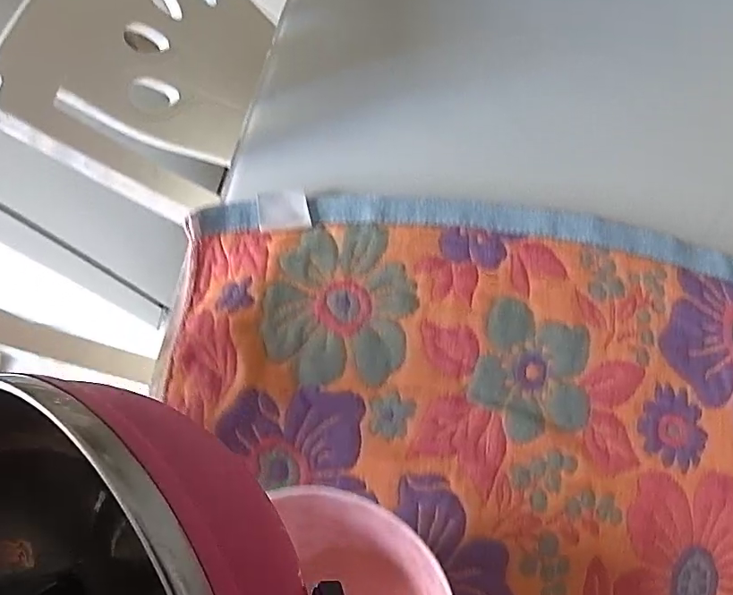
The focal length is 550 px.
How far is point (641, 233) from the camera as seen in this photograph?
0.308 metres

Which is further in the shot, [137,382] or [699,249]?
[137,382]

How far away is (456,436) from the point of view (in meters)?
0.281

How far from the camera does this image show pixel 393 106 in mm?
398

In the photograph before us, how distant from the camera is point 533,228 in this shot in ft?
1.067

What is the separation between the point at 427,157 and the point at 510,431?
0.189m

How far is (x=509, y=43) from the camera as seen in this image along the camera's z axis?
40.0cm

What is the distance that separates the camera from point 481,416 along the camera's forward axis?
282 millimetres

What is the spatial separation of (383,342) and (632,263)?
0.514 feet

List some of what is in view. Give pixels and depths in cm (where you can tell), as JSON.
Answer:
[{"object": "floral mat", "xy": [658, 496], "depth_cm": 24.4}, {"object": "pink bowl", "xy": [389, 576]}]

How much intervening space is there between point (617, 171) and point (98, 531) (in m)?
0.348

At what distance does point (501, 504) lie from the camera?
0.857 ft

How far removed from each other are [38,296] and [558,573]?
3.691 ft

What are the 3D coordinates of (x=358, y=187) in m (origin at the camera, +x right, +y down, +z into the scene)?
(-0.003, -0.075, 0.371)

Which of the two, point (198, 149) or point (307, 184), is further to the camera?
point (198, 149)

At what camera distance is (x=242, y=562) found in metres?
0.083

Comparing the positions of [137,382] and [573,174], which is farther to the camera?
[137,382]

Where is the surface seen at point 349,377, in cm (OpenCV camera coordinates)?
(-1.0, 4.5, 31.0)
